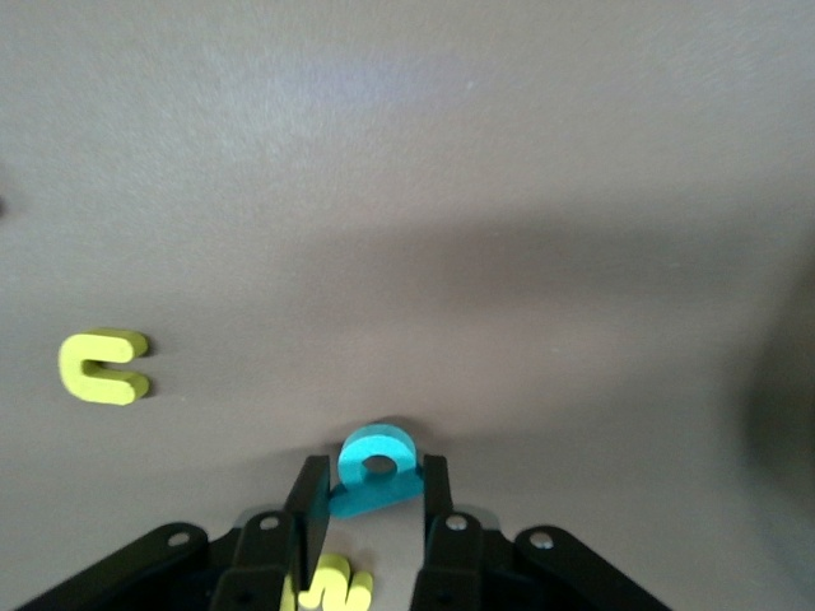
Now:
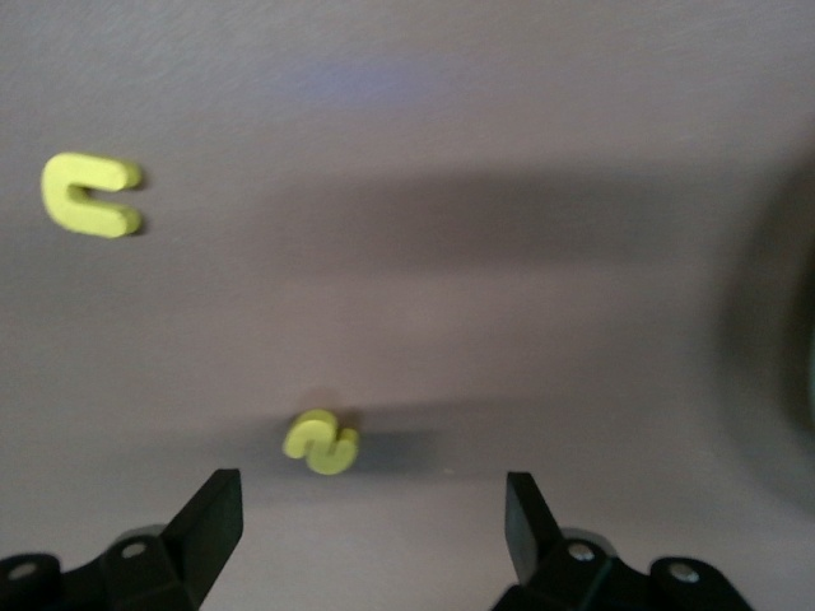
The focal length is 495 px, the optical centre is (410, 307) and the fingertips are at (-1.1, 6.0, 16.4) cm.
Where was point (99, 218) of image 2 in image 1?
[112, 387]
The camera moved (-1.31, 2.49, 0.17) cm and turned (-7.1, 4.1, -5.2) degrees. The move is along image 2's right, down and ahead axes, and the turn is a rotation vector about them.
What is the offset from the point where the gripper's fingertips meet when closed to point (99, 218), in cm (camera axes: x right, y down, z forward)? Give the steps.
Same point in image 1: (112, 387)
Lens distortion: small
With the camera's turn undone = (112, 387) rotated by (7.1, -4.1, 5.2) degrees = (61, 297)
Parallax in y = 297 − 218 = 79 px
Pixels from centre = 297 − 307 = -10 px
Depth = (focal length × move down − pixels from centre × move ahead) / parallax = (495 × 2.49 − (-10) × 0.17) / 79 = (1232.55 − (-1.7)) / 79 = 1234.25 / 79 = 15.6 cm
Right of the camera = (x − centre x) × depth / focal length = (99 − 410) × 15.6 / 495 = -9.8 cm
Down from the camera = (y − centre y) × depth / focal length = (218 − 307) × 15.6 / 495 = -2.8 cm
From the fingertips = (right, down, depth) − fingertips = (-9.8, -2.8, 15.6) − (-1.1, 6.0, 16.4) = (-8.7, -8.8, -0.8) cm
Would closing now pinch that exact spot? no
